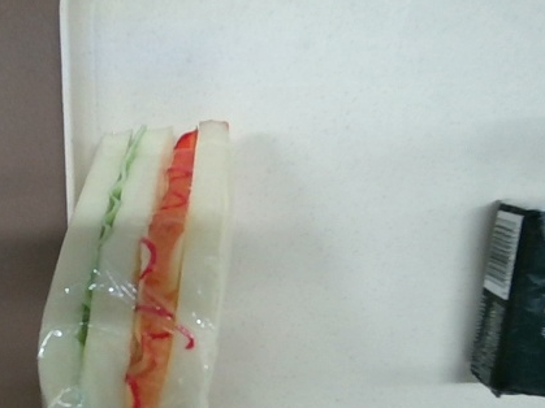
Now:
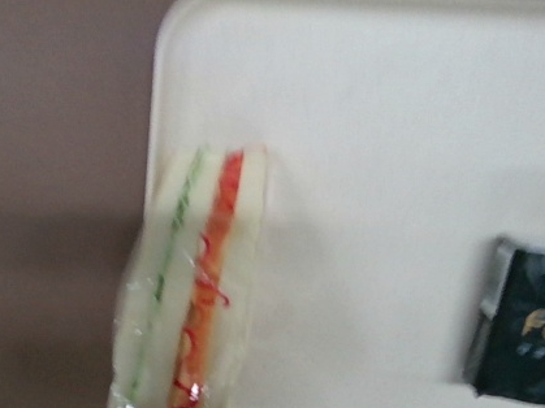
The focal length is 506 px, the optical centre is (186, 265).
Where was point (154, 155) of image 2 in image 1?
[72, 144]
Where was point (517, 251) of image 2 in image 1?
[529, 212]
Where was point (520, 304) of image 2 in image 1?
[539, 278]
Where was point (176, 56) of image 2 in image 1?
[86, 16]
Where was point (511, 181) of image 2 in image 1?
[503, 135]
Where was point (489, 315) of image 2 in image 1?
[501, 295]
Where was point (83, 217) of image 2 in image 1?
out of view
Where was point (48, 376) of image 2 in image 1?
out of view
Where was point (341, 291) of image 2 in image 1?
[319, 289]
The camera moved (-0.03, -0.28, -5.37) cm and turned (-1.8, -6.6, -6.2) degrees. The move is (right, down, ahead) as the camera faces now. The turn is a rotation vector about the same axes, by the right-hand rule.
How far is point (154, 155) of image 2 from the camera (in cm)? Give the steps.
In image 1: (72, 144)
Lens distortion: small
Without the rotation = (72, 144) rotated by (1.8, 6.6, 6.2) degrees = (146, 121)
Shift in y = 121 - 155 = -34 px
Pixels from centre = 121 - 265 = -144 px
Depth = (focal length * move down - pixels from centre * move ahead) / shift = (506 * (-0.28) - (-144) * (-5.37)) / (-34) = (-141.68 - 773.28) / (-34) = -914.96 / (-34) = 26.9 cm
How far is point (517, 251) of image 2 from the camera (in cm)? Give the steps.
In image 1: (529, 212)
Lens distortion: small
Without the rotation = (529, 212) rotated by (1.8, 6.6, 6.2) degrees = (628, 235)
Shift in x = 628 - 517 = 111 px
Pixels from centre = 628 - 186 = 442 px
Depth = (focal length * move right - pixels from centre * move ahead) / shift = (506 * (-0.03) - 442 * (-5.37)) / 111 = (-15.18 - (-2373.54)) / 111 = 2358.36 / 111 = 21.2 cm
